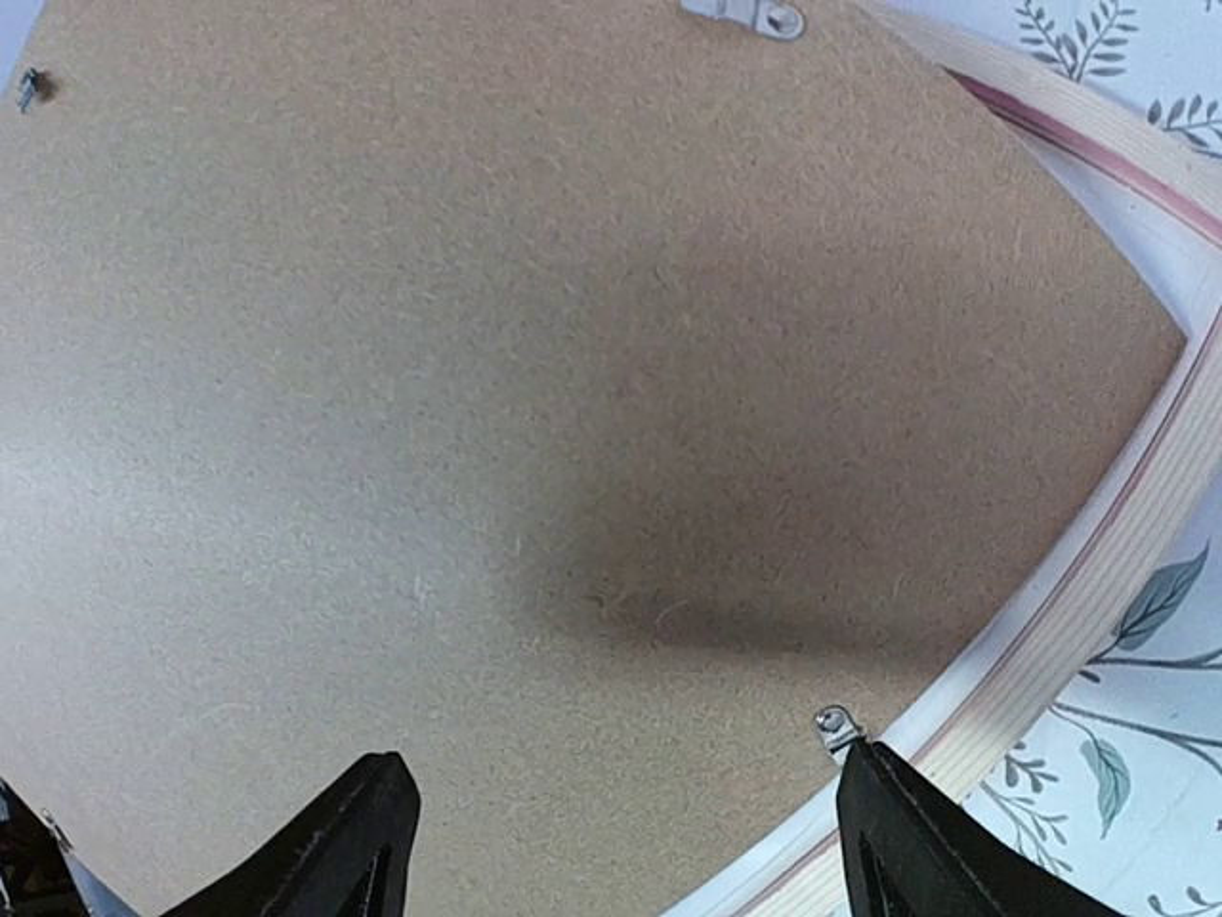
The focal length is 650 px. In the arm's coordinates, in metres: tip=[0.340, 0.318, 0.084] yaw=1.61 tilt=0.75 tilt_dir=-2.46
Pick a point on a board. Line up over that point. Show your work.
Board: pixel (478, 344)
Going straight down, the gripper lands at: (727, 717)
Error right in the image ≈ -0.042 m
Error up in the image ≈ 0.083 m
Image right, in the arm's axes = (cos(yaw), sin(yaw)) = (cos(1.61), sin(1.61)) = (-0.039, 0.999)
Image up, in the arm's axes = (-sin(yaw), cos(yaw)) = (-0.999, -0.039)
Move = error right × image right + error up × image up = -0.042 × (-0.039, 0.999) + 0.083 × (-0.999, -0.039) = (-0.081, -0.045) m
New position = tip + move = (0.340, 0.318) + (-0.081, -0.045) = (0.259, 0.273) m
Distance to move = √((-0.081)² + (-0.045)²) = 0.093 m
Lined up already (within 0.02 m)? 0.093 ≥ 0.02, so no
